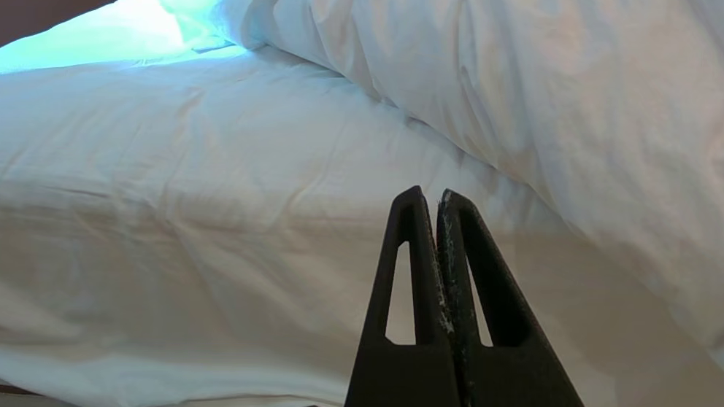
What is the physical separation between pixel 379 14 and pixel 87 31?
47.9 cm

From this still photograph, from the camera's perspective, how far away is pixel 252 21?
20.89 inches

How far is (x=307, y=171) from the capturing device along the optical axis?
0.392m

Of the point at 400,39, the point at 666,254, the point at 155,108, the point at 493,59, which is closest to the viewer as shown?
the point at 666,254

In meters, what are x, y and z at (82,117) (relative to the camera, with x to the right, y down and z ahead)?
(-0.259, -0.080, 0.462)

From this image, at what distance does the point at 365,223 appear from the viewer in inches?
14.68

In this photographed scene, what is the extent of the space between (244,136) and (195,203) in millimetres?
72

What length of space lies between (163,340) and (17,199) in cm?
18.2

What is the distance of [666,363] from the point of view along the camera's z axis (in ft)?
1.214

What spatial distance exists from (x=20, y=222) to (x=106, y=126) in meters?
0.117

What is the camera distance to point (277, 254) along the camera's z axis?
0.398 meters

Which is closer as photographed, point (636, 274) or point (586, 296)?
point (636, 274)

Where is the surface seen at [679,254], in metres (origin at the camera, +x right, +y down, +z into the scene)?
(0.178, 0.029, 0.247)

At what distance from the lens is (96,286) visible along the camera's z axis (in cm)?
47.4

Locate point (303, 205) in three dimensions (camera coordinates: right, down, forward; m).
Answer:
(-0.045, 0.002, 0.382)

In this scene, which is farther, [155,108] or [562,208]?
[155,108]

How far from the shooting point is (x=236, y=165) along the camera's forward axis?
404mm

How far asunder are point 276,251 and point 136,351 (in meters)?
0.235

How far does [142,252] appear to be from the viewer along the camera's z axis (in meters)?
0.434

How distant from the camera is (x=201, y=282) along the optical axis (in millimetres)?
435

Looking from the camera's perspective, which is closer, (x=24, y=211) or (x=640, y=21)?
(x=640, y=21)

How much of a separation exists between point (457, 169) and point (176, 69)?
33.6 centimetres

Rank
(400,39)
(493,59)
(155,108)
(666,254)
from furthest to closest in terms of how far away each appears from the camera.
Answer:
(155,108)
(400,39)
(493,59)
(666,254)
